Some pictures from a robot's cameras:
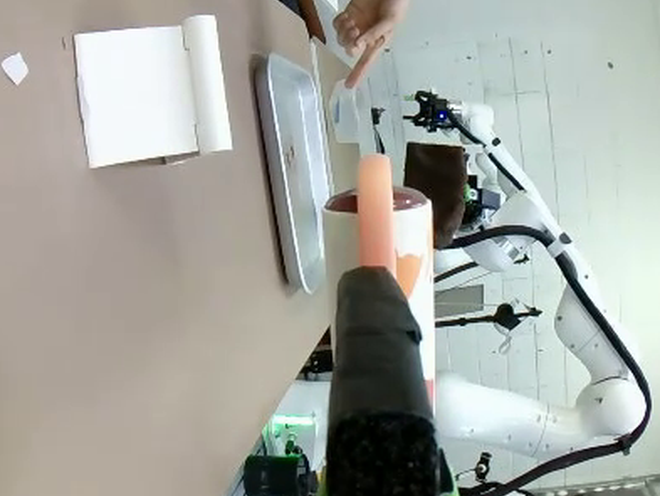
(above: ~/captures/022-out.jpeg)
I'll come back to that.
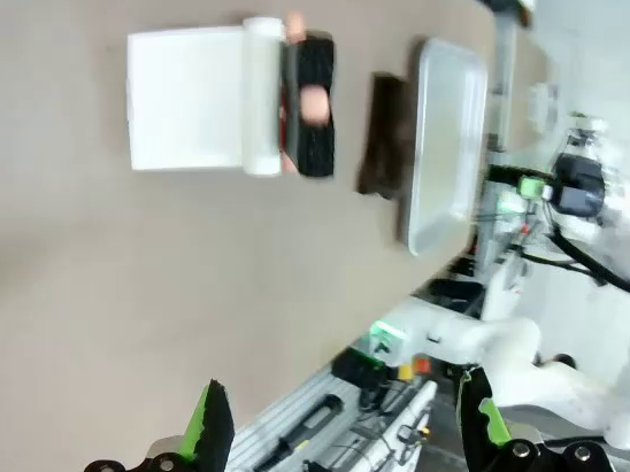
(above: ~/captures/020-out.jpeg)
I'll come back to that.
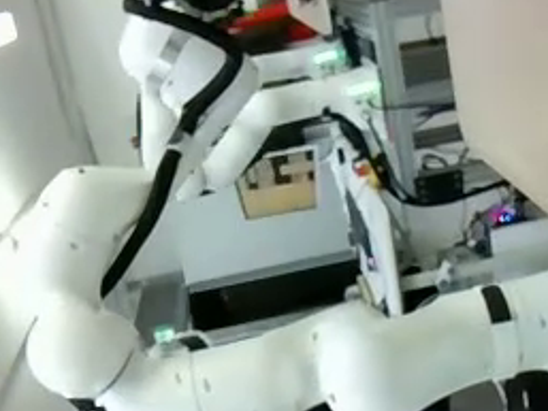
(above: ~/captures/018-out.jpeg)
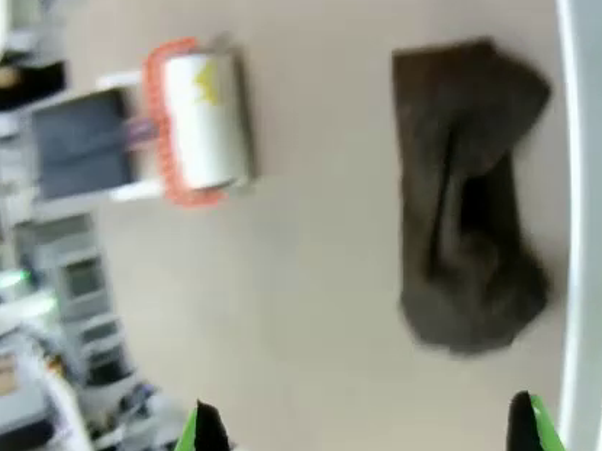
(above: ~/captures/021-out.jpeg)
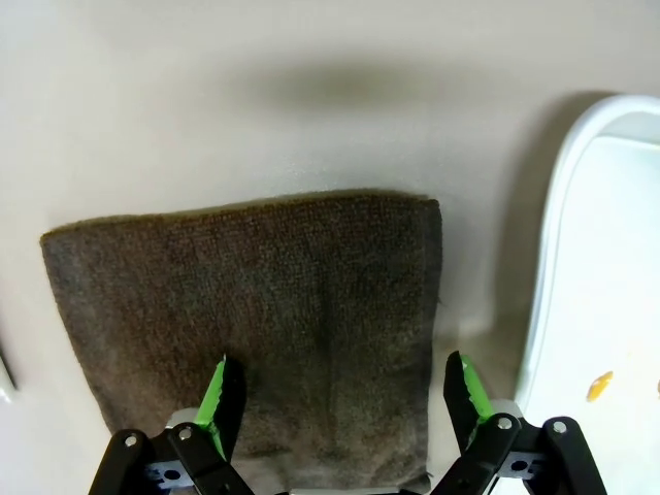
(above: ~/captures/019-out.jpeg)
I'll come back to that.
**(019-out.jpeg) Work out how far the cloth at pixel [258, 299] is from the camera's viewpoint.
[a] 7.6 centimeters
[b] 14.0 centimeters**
[b] 14.0 centimeters

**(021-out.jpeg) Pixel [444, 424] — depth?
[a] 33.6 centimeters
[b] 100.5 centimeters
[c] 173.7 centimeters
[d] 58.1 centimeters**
[a] 33.6 centimeters

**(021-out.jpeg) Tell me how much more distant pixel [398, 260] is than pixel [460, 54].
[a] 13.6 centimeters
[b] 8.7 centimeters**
[b] 8.7 centimeters

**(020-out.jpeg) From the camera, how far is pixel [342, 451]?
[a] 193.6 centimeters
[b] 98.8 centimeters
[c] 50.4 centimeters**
[b] 98.8 centimeters

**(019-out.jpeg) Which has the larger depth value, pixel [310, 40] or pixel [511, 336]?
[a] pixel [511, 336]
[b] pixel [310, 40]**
[a] pixel [511, 336]

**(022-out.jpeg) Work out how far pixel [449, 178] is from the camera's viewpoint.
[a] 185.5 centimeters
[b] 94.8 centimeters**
[b] 94.8 centimeters

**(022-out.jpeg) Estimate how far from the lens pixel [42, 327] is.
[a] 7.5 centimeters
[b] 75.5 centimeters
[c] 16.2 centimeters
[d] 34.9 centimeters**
[d] 34.9 centimeters

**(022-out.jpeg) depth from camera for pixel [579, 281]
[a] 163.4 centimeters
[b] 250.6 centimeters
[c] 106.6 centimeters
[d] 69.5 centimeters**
[c] 106.6 centimeters

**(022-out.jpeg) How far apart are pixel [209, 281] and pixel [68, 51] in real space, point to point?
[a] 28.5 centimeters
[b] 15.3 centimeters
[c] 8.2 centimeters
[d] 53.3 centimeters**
[a] 28.5 centimeters

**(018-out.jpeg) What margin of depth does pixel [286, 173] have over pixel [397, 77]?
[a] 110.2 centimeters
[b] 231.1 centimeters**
[a] 110.2 centimeters

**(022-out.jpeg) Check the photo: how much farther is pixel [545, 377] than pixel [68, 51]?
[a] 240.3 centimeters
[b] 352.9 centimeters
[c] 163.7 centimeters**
[b] 352.9 centimeters

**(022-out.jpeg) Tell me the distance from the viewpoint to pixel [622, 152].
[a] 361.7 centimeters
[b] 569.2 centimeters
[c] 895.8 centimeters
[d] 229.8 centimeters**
[a] 361.7 centimeters

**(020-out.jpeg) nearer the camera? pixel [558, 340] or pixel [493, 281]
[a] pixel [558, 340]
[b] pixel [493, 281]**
[b] pixel [493, 281]

